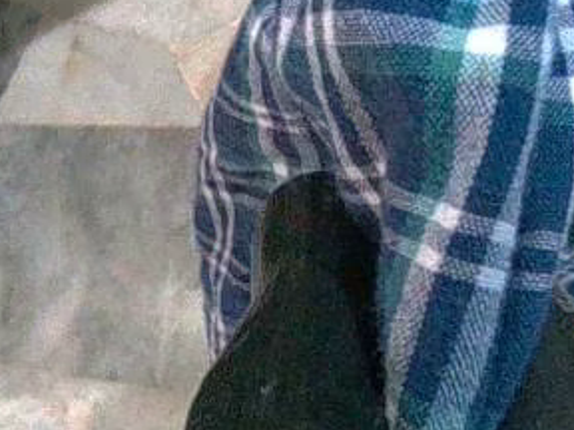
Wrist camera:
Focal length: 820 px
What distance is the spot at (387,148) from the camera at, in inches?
3 inches
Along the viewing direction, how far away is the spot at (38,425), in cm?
96 centimetres
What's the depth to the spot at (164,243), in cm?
91 centimetres
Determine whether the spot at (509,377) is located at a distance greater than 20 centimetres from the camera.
no
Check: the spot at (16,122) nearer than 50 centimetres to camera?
no
